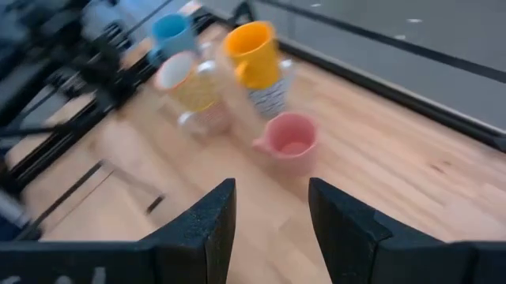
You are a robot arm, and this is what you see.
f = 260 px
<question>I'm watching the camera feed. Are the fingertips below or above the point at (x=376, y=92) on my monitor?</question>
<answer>Below</answer>
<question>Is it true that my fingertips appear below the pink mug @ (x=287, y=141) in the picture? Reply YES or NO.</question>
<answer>YES</answer>
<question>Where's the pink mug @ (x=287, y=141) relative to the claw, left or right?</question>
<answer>Right</answer>
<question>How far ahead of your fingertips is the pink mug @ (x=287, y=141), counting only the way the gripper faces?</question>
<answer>38.9 centimeters</answer>
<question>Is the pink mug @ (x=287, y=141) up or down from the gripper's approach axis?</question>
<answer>Down</answer>
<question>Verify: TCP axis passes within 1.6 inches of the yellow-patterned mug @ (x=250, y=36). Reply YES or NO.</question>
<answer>NO</answer>
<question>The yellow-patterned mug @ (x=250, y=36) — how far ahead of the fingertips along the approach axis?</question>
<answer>41.6 centimeters</answer>
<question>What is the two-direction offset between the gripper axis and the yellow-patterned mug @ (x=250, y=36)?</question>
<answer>1.4 centimeters left / 7.6 centimeters up</answer>
